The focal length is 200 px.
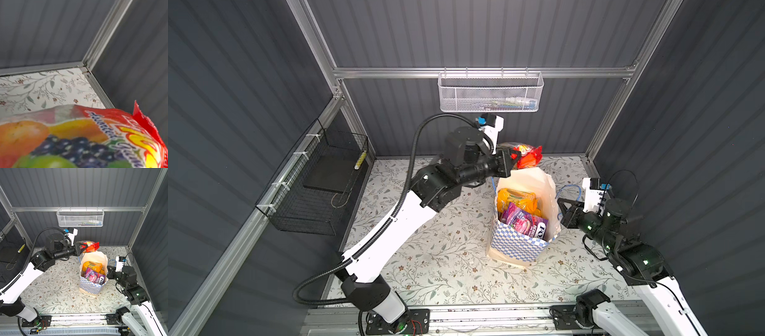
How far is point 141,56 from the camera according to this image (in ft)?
2.34

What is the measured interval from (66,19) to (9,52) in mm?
192

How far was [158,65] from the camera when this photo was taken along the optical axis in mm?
658

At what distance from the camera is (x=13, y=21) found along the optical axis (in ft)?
2.06

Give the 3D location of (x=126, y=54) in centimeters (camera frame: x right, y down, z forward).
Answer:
(16.7, -10.9, 77.2)

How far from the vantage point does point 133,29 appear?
2.380 feet

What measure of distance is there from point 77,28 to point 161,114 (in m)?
0.42

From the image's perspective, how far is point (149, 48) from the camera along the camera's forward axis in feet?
2.24

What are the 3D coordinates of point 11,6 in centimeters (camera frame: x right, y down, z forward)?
(-16.5, -18.1, 59.1)

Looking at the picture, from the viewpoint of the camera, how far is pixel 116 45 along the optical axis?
0.80 meters

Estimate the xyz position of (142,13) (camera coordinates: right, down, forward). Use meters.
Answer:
(0.207, -0.233, 0.683)

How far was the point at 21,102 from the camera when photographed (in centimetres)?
66.5

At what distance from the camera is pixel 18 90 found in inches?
27.11

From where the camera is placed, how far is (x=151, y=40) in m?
0.67
